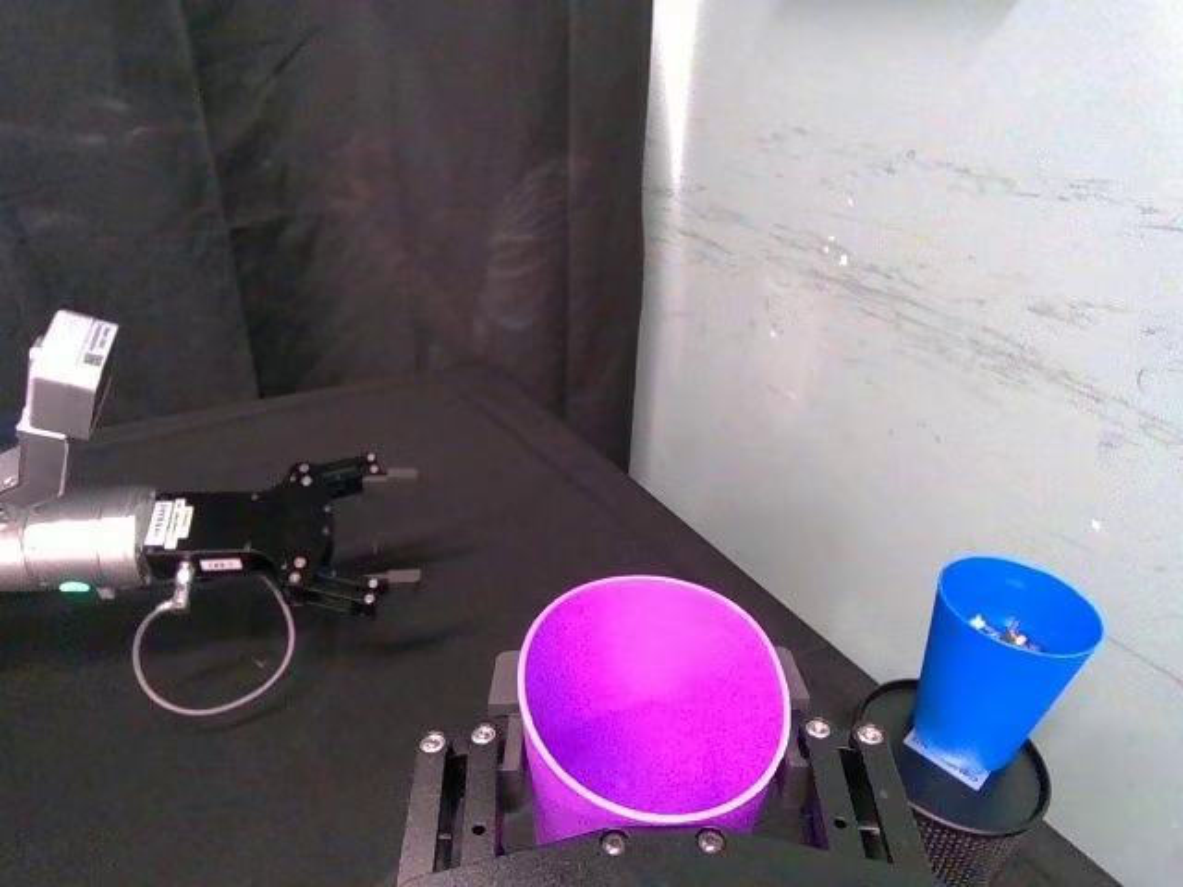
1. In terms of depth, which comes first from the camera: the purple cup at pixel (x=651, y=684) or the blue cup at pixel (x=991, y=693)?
The purple cup is closer to the camera.
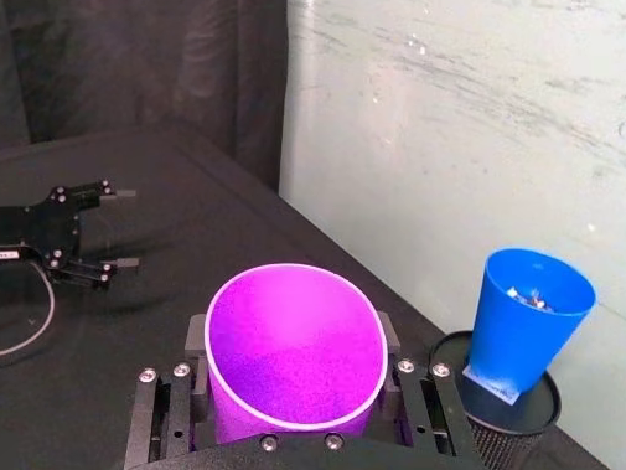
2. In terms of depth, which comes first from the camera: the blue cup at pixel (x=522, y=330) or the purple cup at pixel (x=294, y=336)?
The purple cup is closer to the camera.
